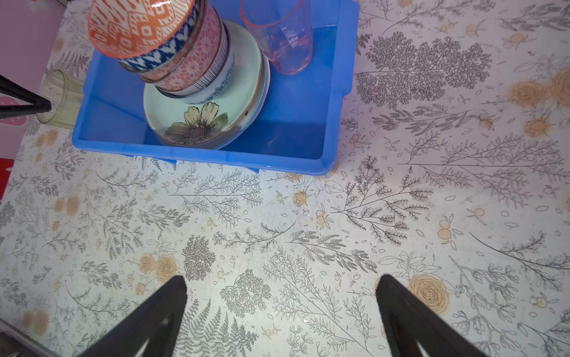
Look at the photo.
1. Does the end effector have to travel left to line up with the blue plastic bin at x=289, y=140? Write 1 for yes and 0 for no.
0
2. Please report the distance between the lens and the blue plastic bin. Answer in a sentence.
The distance between the lens and the blue plastic bin is 29.1 cm.
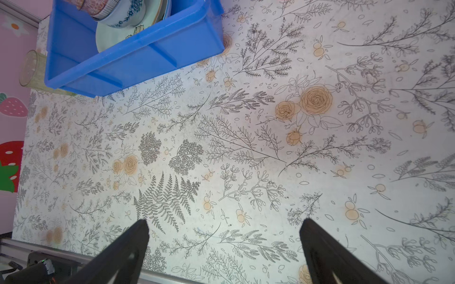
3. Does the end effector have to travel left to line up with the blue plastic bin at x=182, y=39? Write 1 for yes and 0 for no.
1
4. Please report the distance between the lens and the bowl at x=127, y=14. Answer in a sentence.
The distance between the lens and the bowl at x=127, y=14 is 27.7 cm.
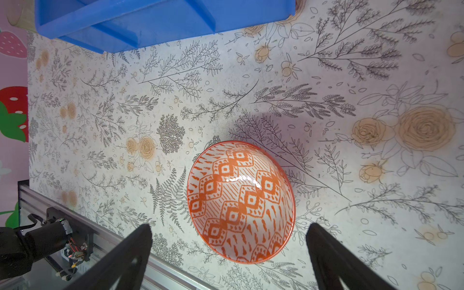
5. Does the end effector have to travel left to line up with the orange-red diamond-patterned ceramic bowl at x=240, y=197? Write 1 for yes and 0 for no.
0
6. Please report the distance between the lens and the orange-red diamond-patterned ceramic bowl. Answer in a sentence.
The distance between the lens and the orange-red diamond-patterned ceramic bowl is 21.2 cm.
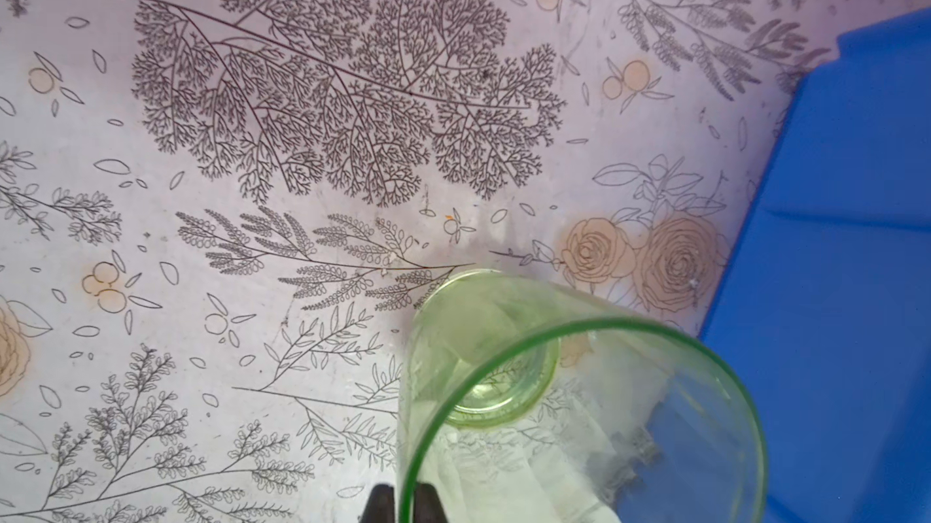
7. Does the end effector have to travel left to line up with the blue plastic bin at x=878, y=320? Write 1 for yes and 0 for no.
0
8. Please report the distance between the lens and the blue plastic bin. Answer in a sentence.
The distance between the lens and the blue plastic bin is 13.0 cm.
